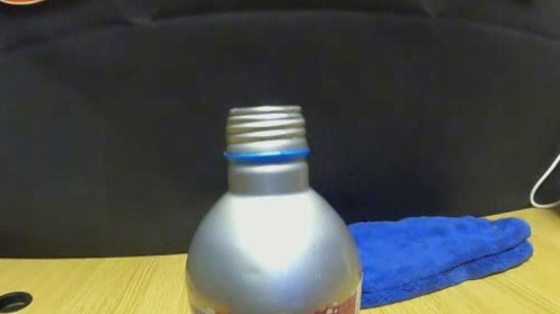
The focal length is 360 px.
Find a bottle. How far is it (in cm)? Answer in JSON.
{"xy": [273, 305], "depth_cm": 9.1}
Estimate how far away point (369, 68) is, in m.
0.363
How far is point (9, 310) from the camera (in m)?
0.267
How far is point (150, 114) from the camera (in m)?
0.364
